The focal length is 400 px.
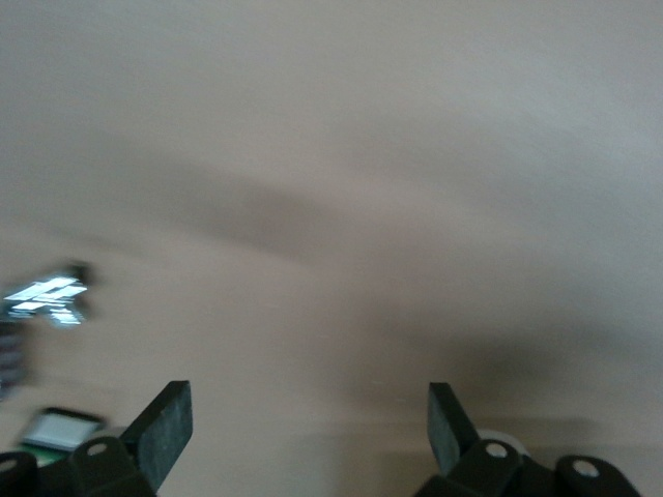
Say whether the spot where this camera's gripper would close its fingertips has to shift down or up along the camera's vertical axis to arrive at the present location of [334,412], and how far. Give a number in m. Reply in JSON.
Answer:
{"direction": "down", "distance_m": 0.065}

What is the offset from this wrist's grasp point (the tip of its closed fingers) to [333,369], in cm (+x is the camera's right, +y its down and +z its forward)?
(0.9, 2.5, 13.7)

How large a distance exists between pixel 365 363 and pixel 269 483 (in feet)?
0.52

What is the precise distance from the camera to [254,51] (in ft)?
0.70

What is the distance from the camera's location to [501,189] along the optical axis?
0.24m

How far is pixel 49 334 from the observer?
0.29 metres

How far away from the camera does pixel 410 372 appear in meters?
0.30

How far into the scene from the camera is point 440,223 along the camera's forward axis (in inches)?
9.90

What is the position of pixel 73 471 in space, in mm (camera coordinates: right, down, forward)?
(-65, 54, 99)

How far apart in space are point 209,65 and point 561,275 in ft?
0.83

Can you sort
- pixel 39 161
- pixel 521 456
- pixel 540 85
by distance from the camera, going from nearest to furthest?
1. pixel 521 456
2. pixel 540 85
3. pixel 39 161

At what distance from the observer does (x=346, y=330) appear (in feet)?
0.94

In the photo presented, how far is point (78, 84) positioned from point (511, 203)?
0.26 metres

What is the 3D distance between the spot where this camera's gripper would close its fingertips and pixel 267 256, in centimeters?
12.0

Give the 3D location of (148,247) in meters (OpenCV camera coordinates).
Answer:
(-0.122, -0.003, 0.262)

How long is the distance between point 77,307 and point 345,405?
0.683 ft

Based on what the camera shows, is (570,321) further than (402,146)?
Yes

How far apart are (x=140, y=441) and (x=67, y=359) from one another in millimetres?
239

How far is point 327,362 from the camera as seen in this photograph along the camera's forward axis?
299 millimetres

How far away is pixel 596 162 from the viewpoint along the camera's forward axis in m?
0.23

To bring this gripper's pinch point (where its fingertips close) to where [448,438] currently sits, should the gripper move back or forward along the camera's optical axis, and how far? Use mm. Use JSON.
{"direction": "back", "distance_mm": 42}

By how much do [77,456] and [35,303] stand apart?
20.4 cm

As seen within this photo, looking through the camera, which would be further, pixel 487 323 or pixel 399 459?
pixel 399 459

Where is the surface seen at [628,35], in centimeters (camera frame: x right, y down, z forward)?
(15.2, -11.3, 20.7)

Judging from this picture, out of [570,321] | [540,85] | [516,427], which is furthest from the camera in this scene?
[516,427]

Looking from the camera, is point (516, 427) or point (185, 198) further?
point (516, 427)

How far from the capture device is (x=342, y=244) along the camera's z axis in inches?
10.19
